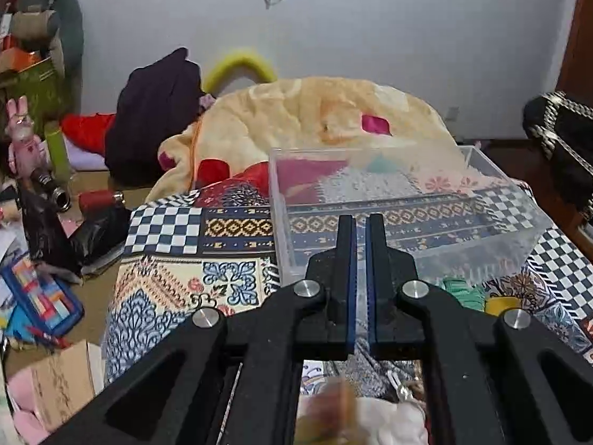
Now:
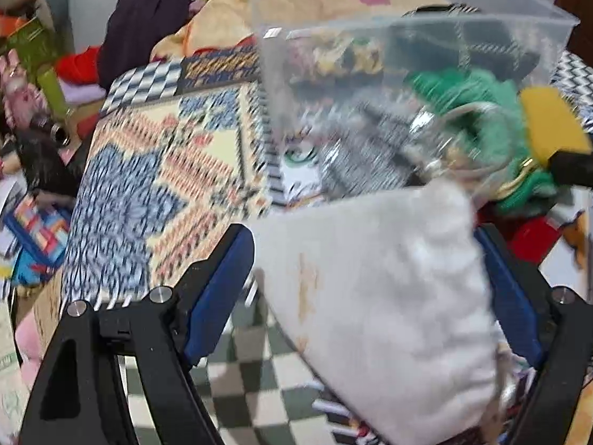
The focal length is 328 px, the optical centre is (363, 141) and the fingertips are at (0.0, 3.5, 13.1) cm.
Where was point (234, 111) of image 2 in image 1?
[252, 289]
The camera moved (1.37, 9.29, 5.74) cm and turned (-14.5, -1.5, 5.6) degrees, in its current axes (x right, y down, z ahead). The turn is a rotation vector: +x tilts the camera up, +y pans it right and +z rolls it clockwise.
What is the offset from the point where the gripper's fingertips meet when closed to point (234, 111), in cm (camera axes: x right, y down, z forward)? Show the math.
In image 1: (252, 289)
Lens distortion: too large to triangulate
Estimated depth ~ 23.1 cm
Right of the camera ~ -9.6 cm
Down from the camera ~ -2.2 cm
Offset = (right, down, depth) - fingertips = (-9.6, -2.2, 23.1) - (0.0, 3.5, 13.1) = (-9.6, -5.7, 10.0) cm
Between the fingers? no
